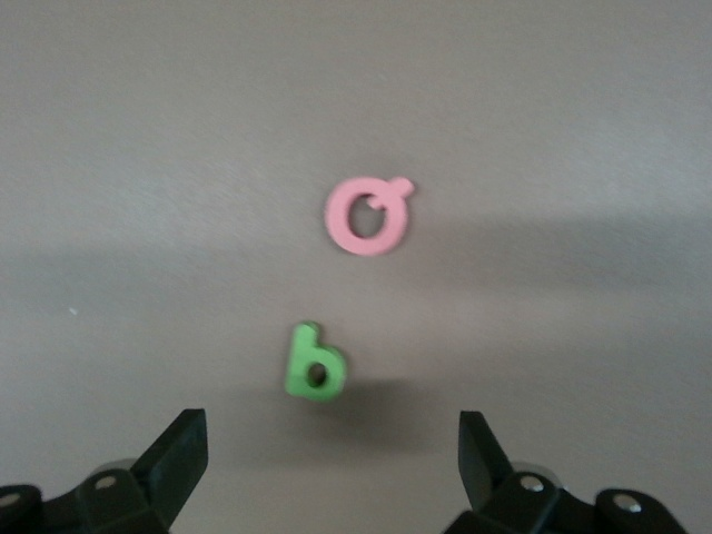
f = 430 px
> The point at (159, 254) — depth? Reply in plain English.
By my estimate, the point at (159, 254) is 200 mm from the camera.
> How far is the point at (284, 45) from where the picture was taken? Reply in plain English.
Measured from the camera, the point at (284, 45) is 185 mm away.
> hey which is further back, the point at (51, 438) or the point at (574, 218)
Reply in plain English.
For the point at (51, 438) versus the point at (574, 218), the deeper object is the point at (51, 438).
> Is the gap between the camera and the point at (361, 477) smaller than 390 mm? (Y/N)
Y
> camera to the point at (553, 57) distance pls
Reply in plain English.
The point at (553, 57) sits 175 mm from the camera.
> how far is it the point at (553, 57) to the point at (574, 218)
Reply in plain English.
The 3D distance between the point at (553, 57) and the point at (574, 218) comes to 67 mm.
> For the log: distance between the point at (51, 438) and the point at (361, 477)? Reply in plain English.
The straight-line distance between the point at (51, 438) and the point at (361, 477) is 157 mm.
